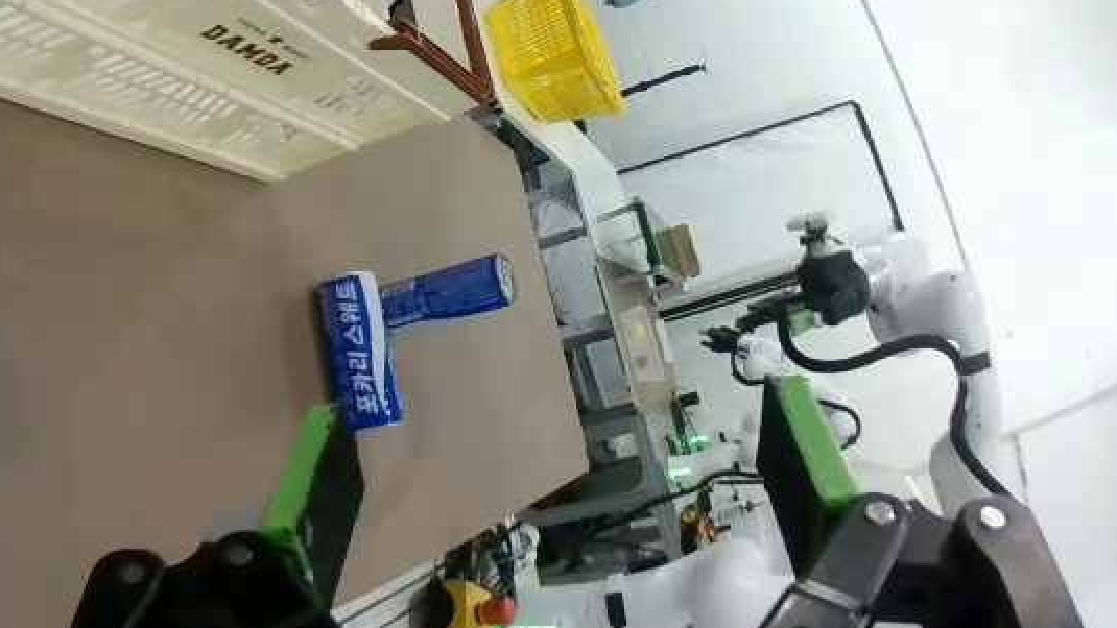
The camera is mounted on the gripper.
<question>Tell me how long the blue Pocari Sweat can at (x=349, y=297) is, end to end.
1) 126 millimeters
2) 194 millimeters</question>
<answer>1) 126 millimeters</answer>
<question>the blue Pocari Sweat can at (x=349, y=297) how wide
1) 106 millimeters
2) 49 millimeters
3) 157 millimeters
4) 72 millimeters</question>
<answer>2) 49 millimeters</answer>
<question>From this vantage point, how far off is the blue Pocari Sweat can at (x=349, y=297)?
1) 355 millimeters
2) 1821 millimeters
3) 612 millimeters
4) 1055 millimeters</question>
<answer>3) 612 millimeters</answer>
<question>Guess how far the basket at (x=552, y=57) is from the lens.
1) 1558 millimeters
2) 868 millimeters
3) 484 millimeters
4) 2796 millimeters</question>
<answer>1) 1558 millimeters</answer>
